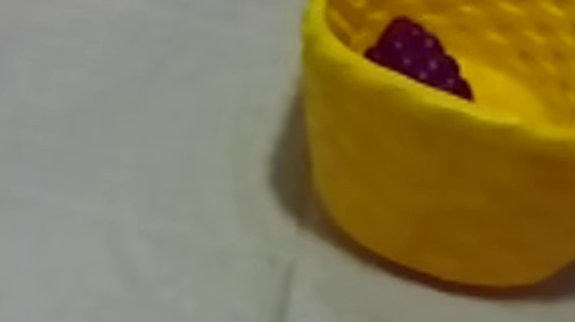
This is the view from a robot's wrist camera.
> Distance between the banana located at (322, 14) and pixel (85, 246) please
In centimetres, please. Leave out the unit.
No banana in this image.
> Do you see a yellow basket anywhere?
Yep.
